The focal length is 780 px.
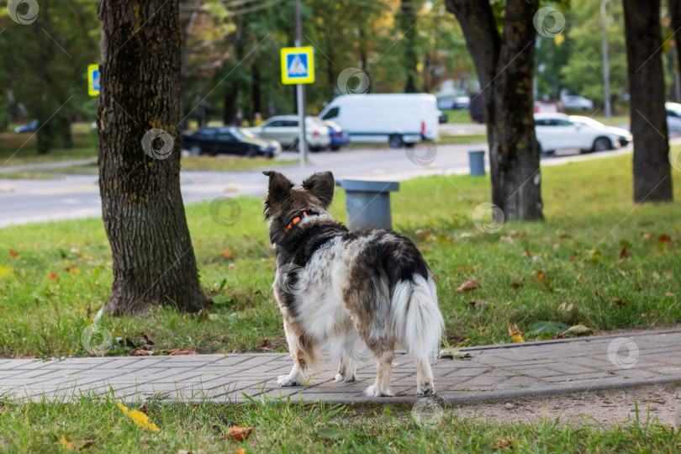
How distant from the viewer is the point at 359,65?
51406 millimetres

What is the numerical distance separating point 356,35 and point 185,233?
4384cm

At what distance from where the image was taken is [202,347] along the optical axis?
18.6 ft

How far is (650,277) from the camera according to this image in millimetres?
6809

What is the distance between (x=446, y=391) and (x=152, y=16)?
148 inches

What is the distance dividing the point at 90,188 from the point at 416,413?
1943 cm

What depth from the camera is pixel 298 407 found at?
4.08 m

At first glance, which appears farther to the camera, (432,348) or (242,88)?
(242,88)

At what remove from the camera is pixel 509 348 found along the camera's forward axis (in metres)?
5.24

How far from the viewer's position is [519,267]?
741 centimetres

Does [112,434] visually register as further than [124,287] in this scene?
No

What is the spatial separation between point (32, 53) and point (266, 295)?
114 ft

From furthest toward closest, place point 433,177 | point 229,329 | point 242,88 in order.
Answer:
point 242,88 > point 433,177 > point 229,329

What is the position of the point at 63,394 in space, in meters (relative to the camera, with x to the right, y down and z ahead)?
(-1.55, 0.94, 4.38)

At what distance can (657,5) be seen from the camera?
12.7m

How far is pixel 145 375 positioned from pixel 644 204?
10492mm

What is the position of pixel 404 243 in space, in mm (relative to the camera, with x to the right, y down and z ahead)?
(351, 89, 4262)

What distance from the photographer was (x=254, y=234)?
11.5m

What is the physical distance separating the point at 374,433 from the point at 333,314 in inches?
32.8

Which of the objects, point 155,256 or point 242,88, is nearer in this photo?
point 155,256

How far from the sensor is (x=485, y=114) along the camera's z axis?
1084 centimetres

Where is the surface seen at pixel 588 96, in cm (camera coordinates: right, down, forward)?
(2131, -1125, 6725)

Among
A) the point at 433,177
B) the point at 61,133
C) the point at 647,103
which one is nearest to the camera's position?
the point at 647,103
